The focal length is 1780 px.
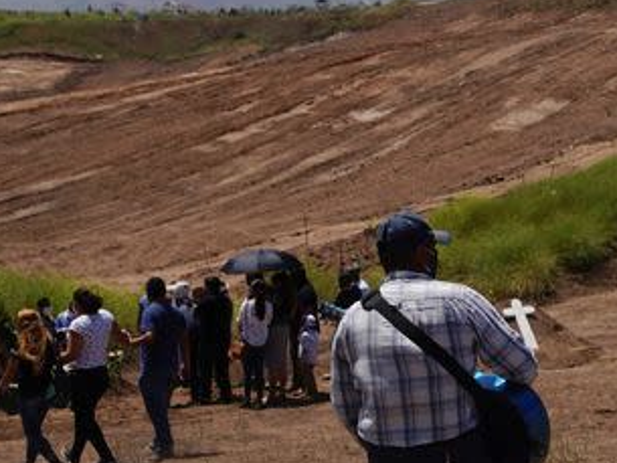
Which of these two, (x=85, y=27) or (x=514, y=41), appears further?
(x=85, y=27)

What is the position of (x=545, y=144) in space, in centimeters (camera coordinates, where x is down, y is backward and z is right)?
(-168, -3408, 456)

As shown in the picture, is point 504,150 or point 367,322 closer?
point 367,322

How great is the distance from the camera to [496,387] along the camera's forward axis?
6407 mm

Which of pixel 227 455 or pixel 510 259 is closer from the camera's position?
pixel 227 455

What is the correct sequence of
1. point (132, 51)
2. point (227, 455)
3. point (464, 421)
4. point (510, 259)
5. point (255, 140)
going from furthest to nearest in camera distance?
point (132, 51) → point (255, 140) → point (510, 259) → point (227, 455) → point (464, 421)

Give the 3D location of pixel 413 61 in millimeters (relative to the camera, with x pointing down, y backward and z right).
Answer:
(-4200, -43846, 2600)

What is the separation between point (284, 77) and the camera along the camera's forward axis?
44969 mm

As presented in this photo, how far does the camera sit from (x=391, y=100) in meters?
40.4

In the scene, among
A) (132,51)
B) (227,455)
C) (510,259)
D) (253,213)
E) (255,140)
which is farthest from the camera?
(132,51)

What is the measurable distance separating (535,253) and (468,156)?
11.1 m

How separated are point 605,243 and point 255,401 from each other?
7831 mm

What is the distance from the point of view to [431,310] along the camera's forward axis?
6.39m

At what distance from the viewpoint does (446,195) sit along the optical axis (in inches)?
1237

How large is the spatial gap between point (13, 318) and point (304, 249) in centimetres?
858

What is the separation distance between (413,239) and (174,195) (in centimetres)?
2884

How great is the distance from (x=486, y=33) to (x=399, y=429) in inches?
1639

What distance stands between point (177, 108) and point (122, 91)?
4.71 meters

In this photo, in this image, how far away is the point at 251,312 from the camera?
17558 mm

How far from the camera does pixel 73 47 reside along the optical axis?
6916cm

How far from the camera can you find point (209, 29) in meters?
73.3

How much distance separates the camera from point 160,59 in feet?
217

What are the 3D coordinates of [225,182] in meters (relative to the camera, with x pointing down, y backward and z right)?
(-0.97, -35.60, -1.65)
